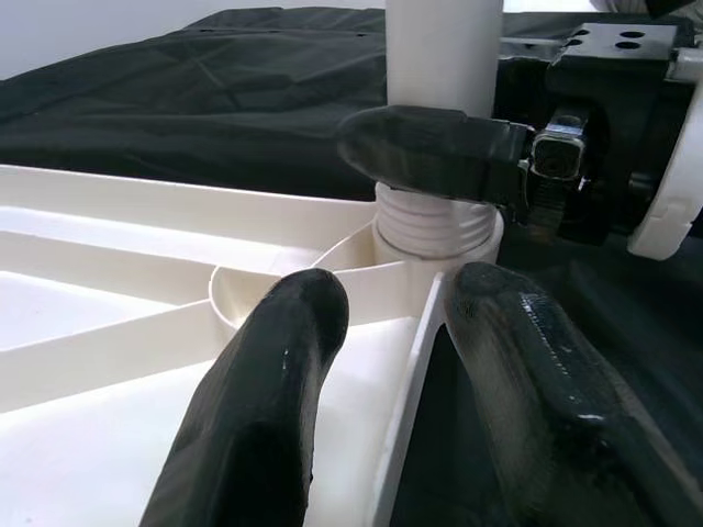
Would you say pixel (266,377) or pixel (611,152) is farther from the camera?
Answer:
pixel (611,152)
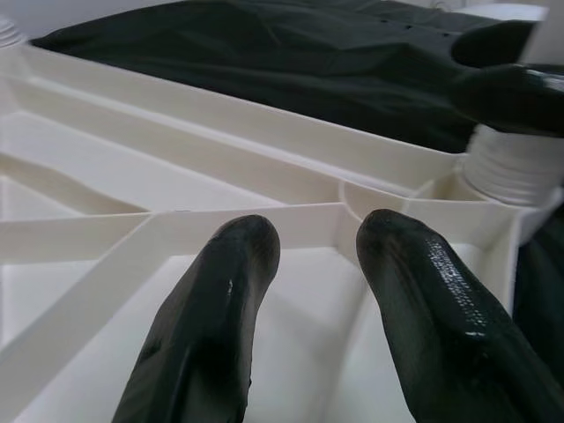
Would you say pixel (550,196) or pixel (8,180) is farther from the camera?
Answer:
pixel (8,180)
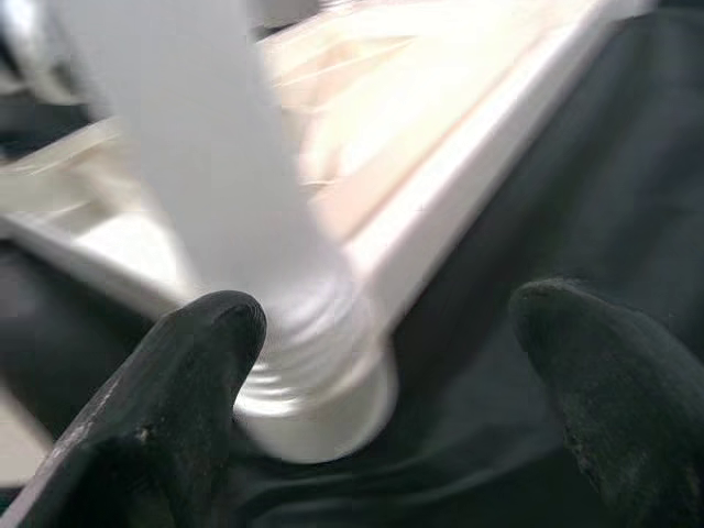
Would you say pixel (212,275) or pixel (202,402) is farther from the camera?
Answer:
pixel (212,275)
